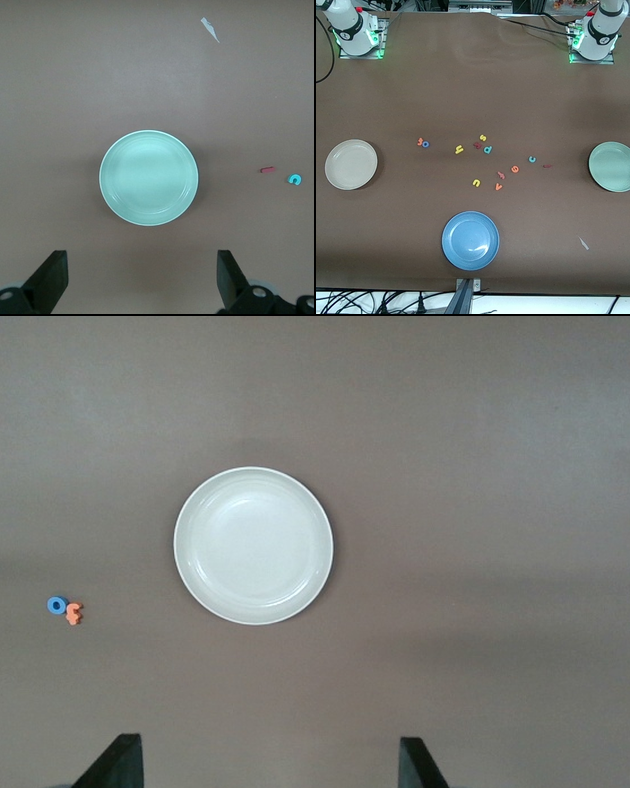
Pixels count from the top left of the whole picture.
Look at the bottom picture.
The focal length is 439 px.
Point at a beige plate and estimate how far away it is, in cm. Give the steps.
Pixel: (253, 545)
Edges: (173, 545), (334, 545)
Span in the image = 334 - 173 = 161 px
Real span ≈ 20.1 cm
Depth = focal length × real span / span in the image = 439 × 20.1 / 161 = 54.8 cm
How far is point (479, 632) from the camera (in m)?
0.588
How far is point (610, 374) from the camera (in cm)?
50.7
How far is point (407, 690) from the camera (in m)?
0.612
